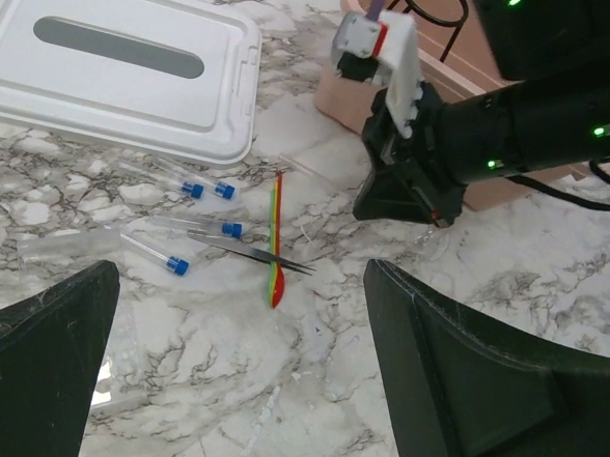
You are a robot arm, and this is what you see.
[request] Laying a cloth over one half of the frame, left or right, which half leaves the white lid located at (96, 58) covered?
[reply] left
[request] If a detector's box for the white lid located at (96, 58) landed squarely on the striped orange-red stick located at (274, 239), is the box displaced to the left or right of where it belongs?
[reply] right
